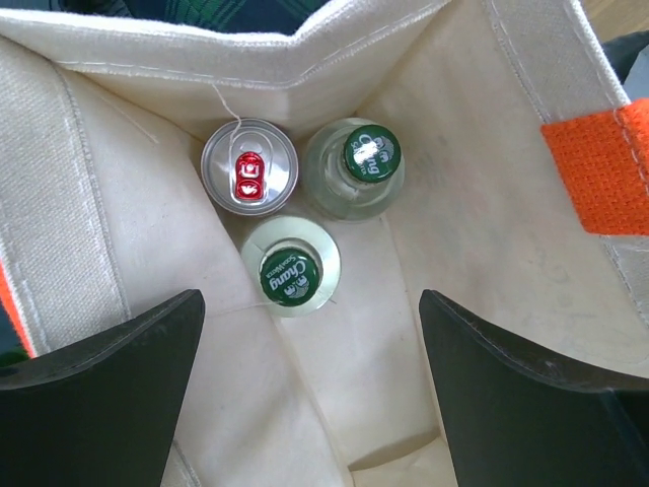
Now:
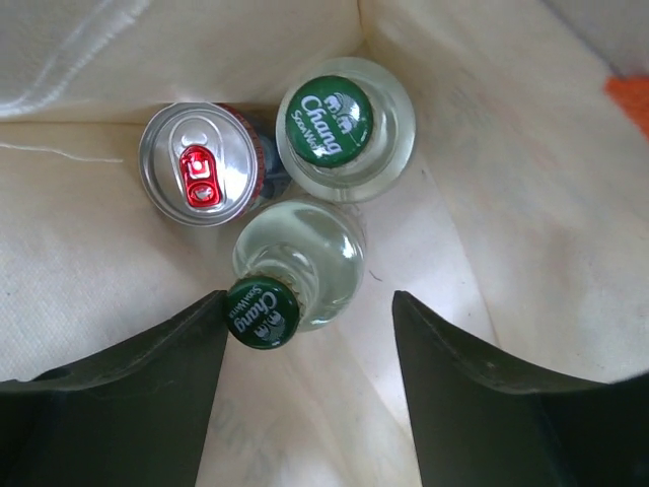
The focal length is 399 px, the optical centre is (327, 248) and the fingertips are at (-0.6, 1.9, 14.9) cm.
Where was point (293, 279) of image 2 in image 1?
[318, 259]
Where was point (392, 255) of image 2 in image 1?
[347, 282]
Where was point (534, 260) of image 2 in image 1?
[458, 291]
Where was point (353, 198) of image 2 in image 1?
[348, 217]
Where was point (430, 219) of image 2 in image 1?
[380, 258]
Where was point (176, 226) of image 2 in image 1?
[220, 209]
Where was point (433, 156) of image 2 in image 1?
[392, 207]
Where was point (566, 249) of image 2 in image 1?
[481, 281]
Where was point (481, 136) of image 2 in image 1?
[432, 194]
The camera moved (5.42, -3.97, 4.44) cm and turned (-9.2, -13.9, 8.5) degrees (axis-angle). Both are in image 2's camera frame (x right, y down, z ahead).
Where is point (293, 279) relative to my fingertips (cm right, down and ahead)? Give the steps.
Match in image 1: (318, 259)
Lens distortion: small
With the camera's turn undone = (318, 259) rotated by (9.2, 13.9, -8.5) degrees = (413, 188)
Shift in x = 413 − 293 = 120 px
Pixels from centre = 413 − 327 = 86 px
Depth = (focal length × move right − pixels from centre × move ahead) / shift = (399 × 5.42 − 86 × 4.44) / 120 = (2162.58 − 381.84) / 120 = 1780.74 / 120 = 14.8 cm
Right of the camera = (x − centre x) × depth / focal length = (293 − 327) × 14.8 / 399 = -1.3 cm
Down from the camera = (y − centre y) × depth / focal length = (279 − 248) × 14.8 / 399 = 1.1 cm
From the fingertips = (right, down, depth) − fingertips = (-1.3, 1.1, 14.8) − (-0.6, 1.9, 14.9) = (-0.7, -0.8, -0.1) cm
Would closing now pinch that exact spot? yes
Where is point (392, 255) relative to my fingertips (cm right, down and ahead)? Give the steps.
Match in image 1: (347, 282)
Lens distortion: small
With the camera's turn undone = (347, 282) rotated by (9.2, 13.9, -8.5) degrees = (447, 207)
Shift in x = 447 − 392 = 55 px
Pixels from centre = 447 − 327 = 120 px
Depth = (focal length × move right − pixels from centre × move ahead) / shift = (399 × 5.42 − 120 × 4.44) / 55 = (2162.58 − 532.8) / 55 = 1629.78 / 55 = 29.6 cm
Right of the camera = (x − centre x) × depth / focal length = (392 − 327) × 29.6 / 399 = 4.8 cm
Down from the camera = (y − centre y) × depth / focal length = (255 − 248) × 29.6 / 399 = 0.5 cm
From the fingertips = (right, down, depth) − fingertips = (4.8, 0.5, 29.6) − (-0.6, 1.9, 14.9) = (5.4, -1.4, 14.7) cm
Would closing now pinch that exact spot? no
